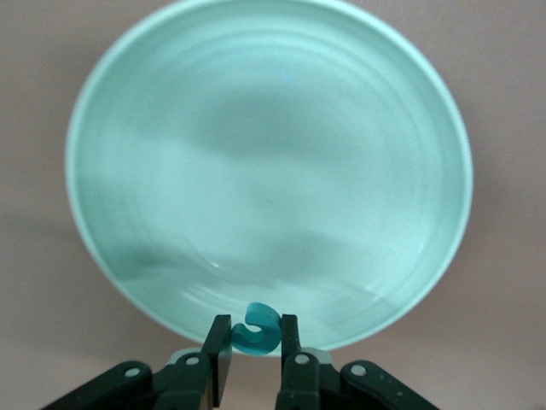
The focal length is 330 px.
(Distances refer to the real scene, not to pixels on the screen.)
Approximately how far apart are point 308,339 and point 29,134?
0.200 m

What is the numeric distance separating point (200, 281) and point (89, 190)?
0.085 meters

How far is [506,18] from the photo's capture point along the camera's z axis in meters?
0.143

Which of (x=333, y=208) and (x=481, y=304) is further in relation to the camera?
(x=481, y=304)

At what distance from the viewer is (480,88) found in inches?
6.15

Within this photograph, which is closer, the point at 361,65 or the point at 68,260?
the point at 361,65

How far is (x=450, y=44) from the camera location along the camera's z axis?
149 mm

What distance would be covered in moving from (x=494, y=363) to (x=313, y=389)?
0.216 meters

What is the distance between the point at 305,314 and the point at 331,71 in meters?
0.145

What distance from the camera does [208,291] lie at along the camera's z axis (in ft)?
0.697

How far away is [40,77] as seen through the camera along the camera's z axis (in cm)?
16.4

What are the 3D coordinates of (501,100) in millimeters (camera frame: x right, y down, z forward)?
(109, -52, 158)

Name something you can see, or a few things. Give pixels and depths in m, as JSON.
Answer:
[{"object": "green plate", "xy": [269, 171], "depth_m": 0.177}]

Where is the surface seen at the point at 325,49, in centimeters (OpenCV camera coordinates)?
(2.2, -7.1, 14.7)

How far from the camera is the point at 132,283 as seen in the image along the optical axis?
19.4 centimetres

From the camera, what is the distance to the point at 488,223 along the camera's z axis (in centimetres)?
18.8

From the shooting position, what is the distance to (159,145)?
17.2cm

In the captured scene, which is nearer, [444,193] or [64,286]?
[444,193]
